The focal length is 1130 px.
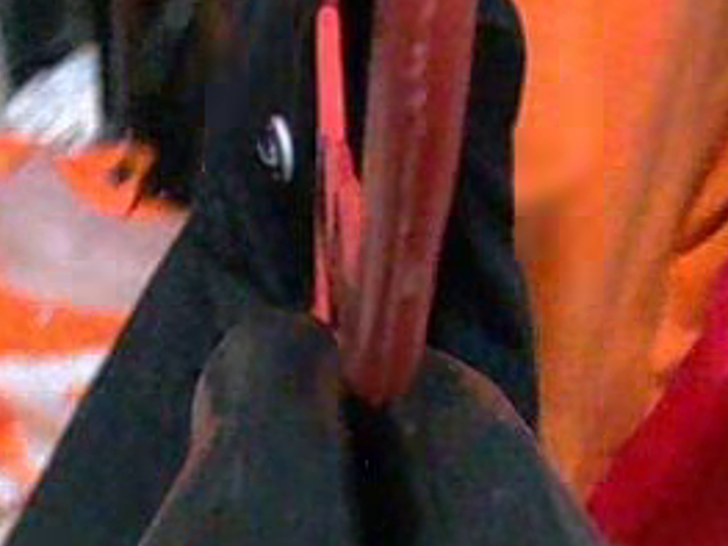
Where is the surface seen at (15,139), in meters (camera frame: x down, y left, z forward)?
(-0.109, 0.286, 0.895)

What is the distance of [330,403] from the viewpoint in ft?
0.246

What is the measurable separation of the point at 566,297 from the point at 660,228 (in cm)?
6.9

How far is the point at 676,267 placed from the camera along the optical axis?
0.670m

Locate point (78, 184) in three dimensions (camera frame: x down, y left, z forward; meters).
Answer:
(-0.071, 0.227, 0.875)

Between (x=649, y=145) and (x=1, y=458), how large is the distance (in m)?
0.583

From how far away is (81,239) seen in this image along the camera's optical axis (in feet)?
2.819

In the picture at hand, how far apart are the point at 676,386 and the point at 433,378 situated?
2.037 feet

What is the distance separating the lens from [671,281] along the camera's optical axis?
2.197 feet

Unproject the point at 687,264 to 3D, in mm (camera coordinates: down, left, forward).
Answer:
(-5, -188, 673)

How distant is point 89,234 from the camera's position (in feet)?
2.818

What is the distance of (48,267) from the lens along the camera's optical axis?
2.794 ft

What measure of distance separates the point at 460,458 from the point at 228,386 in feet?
0.055

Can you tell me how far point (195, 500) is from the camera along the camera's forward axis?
0.068m

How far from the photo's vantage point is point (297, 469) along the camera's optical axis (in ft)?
0.225

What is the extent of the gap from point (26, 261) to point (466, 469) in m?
0.837

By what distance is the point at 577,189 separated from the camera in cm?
53.8
